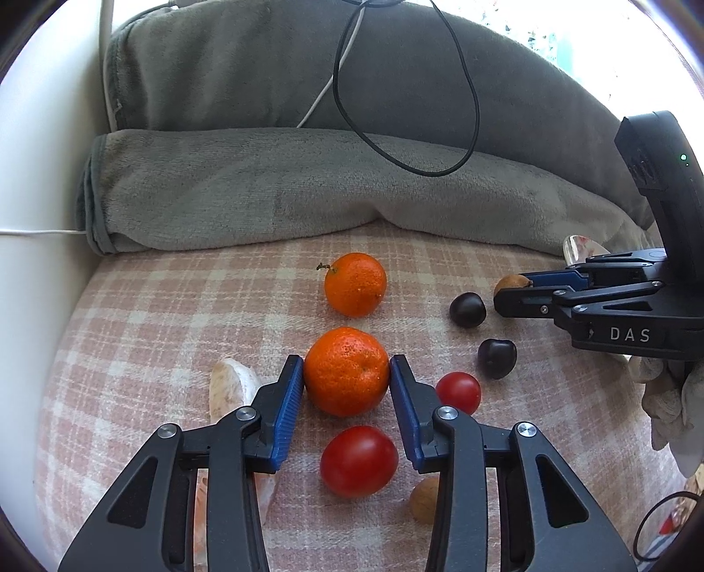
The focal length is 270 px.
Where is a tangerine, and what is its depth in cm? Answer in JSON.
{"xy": [346, 366], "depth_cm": 10.7}
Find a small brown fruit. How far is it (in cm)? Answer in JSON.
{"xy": [423, 497], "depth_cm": 8.4}
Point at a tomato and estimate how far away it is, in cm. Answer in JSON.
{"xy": [360, 461], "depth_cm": 8.8}
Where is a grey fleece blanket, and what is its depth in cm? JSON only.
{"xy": [223, 187], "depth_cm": 17.3}
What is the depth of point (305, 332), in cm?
15.0
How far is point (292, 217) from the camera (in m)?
0.18
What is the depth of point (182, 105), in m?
0.15
